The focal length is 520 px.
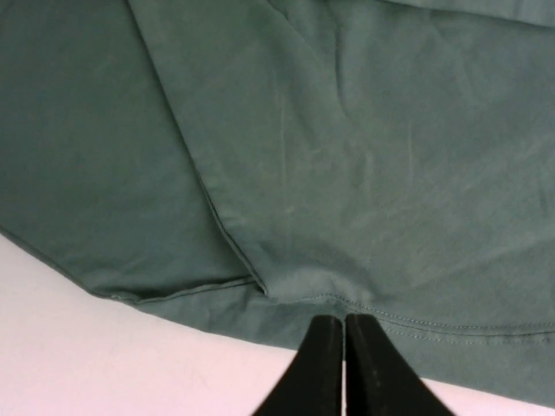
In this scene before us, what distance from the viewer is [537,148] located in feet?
0.808

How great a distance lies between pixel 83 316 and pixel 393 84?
0.631 feet

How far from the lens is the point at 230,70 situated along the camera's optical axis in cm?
27.5

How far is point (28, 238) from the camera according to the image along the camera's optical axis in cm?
28.1

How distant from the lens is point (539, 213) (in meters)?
0.242

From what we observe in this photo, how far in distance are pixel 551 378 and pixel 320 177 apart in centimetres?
14.4

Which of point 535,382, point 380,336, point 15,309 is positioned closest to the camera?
point 380,336

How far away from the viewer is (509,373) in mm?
234

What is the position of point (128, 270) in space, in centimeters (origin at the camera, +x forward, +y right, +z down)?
(27.0, -7.4, 3.1)

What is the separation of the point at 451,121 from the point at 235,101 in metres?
0.110

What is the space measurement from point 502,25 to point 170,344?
0.738ft

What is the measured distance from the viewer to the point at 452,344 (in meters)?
0.240

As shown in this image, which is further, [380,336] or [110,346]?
[110,346]

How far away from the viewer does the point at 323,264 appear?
254 mm

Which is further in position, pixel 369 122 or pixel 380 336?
pixel 369 122

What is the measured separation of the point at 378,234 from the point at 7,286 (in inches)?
7.42

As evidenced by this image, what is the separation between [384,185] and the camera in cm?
25.5

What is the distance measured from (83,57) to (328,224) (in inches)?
6.24

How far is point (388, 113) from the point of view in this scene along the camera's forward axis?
25.8 cm

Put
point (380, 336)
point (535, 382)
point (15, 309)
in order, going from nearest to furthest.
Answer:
point (380, 336)
point (535, 382)
point (15, 309)

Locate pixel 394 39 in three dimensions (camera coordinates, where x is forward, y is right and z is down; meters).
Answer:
(0.259, 0.058, -0.084)

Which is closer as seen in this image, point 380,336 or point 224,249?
point 380,336

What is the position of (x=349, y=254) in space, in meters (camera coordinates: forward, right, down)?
(0.253, 0.035, 0.023)
